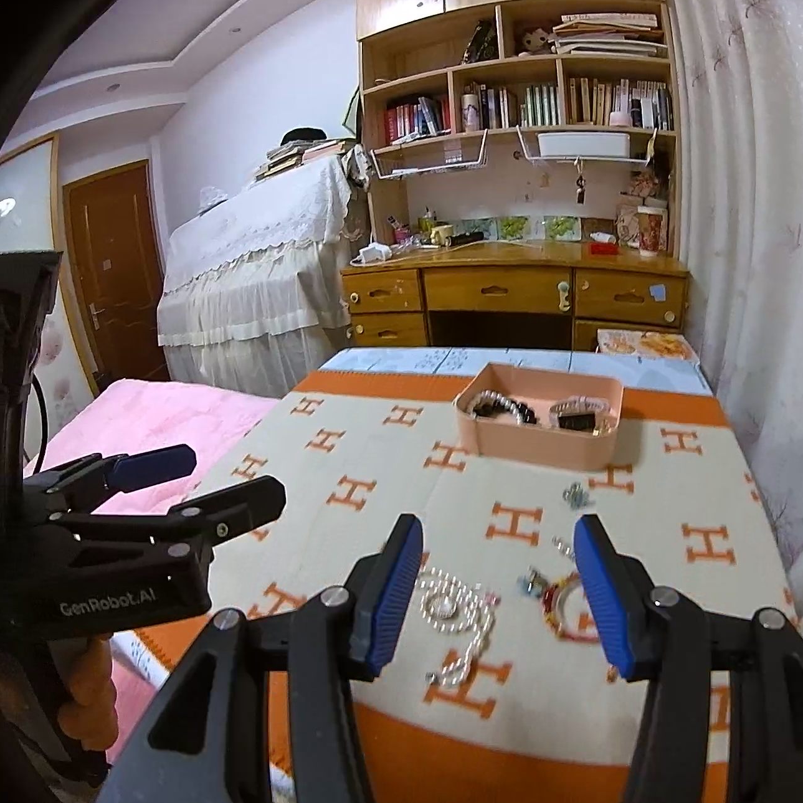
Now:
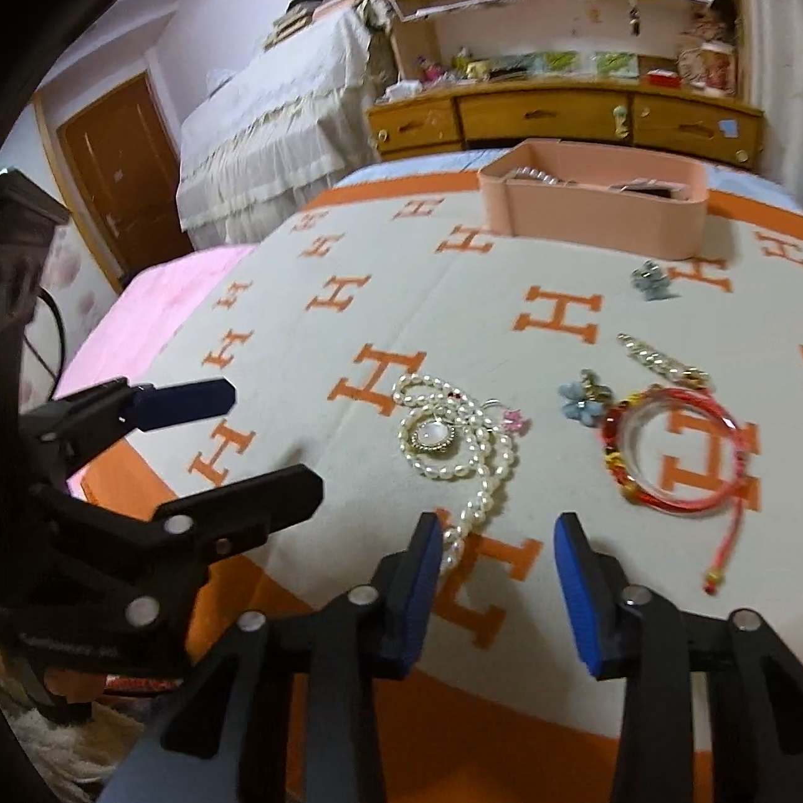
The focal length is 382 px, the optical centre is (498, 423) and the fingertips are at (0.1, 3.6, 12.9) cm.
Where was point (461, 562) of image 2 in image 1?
[468, 676]
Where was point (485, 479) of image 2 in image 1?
[477, 632]
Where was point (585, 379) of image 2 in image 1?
[532, 572]
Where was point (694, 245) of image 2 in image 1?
[609, 459]
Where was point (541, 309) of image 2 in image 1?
[502, 521]
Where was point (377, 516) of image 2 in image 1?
[412, 656]
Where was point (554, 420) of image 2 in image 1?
[514, 597]
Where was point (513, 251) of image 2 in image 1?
[480, 471]
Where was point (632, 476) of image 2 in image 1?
[561, 625]
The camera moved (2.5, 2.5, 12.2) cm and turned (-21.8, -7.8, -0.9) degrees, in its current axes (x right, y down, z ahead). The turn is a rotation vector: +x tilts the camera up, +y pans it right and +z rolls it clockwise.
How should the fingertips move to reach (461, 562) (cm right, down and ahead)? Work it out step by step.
In image 1: (468, 676)
Lens distortion: too large to triangulate
Depth by eye ≈ 13.7 cm
Right of the camera ≈ -1.4 cm
Down from the camera ≈ 5.2 cm
Offset = (right, down, depth) - fingertips = (-1.4, 5.2, 13.7) - (0.1, 3.6, 12.9) = (-1.5, 1.6, 0.8) cm
Would closing now pinch that exact spot? maybe
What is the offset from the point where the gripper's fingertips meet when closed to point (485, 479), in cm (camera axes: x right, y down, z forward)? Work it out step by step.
In image 1: (477, 632)
Lens distortion: significant, but it mostly cancels in the depth
Corrected for the turn = (477, 632) rotated by (21.8, 7.8, 0.9) degrees = (527, 469)
Parallax in x = 527 - 485 = 42 px
Pixels from centre = 527 - 498 = 29 px
Depth = (focal length · move right - pixels from centre · move ahead) / parallax = (382 · 2.5 - 29 · 12.2) / 42 = (955 - 353.8) / 42 = 601.2 / 42 = 14.3 cm
Right of the camera = (x - centre x) · depth / focal length = (485 - 498) · 14.3 / 382 = -0.5 cm
Down from the camera = (y - centre y) · depth / focal length = (479 - 423) · 14.3 / 382 = 2.1 cm
Offset = (right, down, depth) - fingertips = (-0.5, 2.1, 14.3) - (0.1, 3.6, 12.9) = (-0.6, -1.5, 1.4) cm
Would closing now pinch that exact spot? no
